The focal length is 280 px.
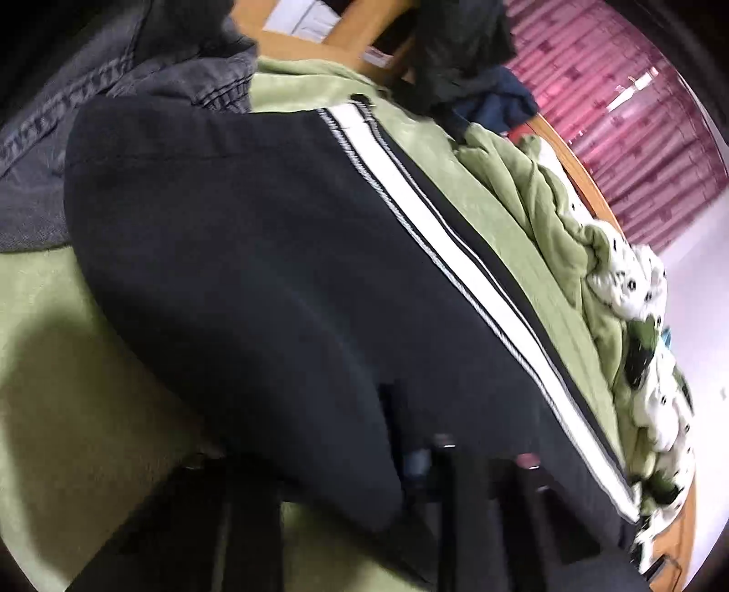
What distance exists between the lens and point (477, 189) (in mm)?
419

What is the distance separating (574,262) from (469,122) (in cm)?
39.5

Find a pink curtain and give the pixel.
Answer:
(638,114)

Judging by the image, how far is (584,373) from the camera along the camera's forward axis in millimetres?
355

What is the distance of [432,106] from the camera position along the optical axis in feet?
1.486

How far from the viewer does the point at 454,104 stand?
0.491m

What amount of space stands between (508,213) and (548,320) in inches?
10.86

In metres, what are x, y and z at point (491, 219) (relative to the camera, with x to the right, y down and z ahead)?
(0.196, -0.145, 0.368)

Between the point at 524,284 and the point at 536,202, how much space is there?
0.285m

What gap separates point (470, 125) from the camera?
0.479m

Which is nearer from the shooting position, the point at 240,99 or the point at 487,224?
the point at 240,99

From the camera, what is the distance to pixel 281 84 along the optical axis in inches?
7.91

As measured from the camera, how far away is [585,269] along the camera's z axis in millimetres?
463

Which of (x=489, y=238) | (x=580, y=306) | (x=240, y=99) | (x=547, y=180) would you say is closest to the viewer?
(x=240, y=99)

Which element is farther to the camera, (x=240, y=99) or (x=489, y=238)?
(x=489, y=238)

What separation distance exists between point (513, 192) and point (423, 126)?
22.5 centimetres

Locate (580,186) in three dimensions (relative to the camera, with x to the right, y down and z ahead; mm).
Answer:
(657, -390, 575)

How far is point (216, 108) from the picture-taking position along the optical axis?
4.85 inches
